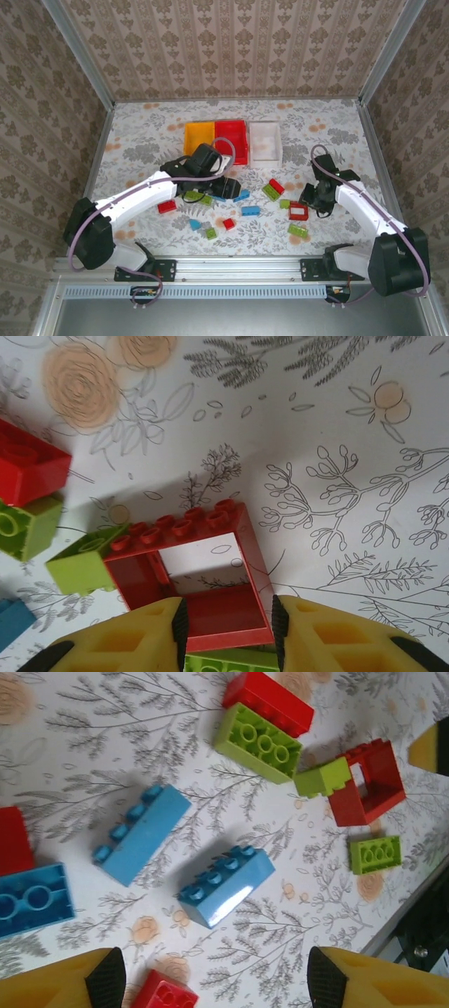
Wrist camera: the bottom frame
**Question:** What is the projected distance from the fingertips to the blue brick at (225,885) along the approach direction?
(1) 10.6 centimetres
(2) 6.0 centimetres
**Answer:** 1

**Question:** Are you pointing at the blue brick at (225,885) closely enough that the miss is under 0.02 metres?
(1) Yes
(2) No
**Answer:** 2

